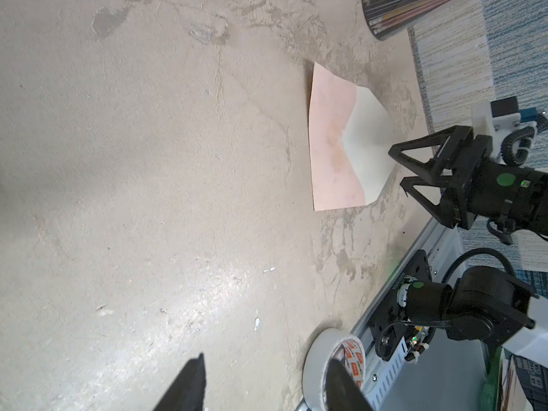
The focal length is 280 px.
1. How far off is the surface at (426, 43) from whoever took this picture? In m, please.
Approx. 0.586 metres.
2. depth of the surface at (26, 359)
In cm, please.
Approx. 16.1 centimetres.
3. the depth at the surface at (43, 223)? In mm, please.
Approx. 171 millimetres.
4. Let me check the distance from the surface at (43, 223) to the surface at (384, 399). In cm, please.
Approx. 46.7 centimetres.
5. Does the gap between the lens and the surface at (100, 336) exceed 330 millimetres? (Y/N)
N.
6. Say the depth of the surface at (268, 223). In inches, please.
Approx. 11.5 inches.
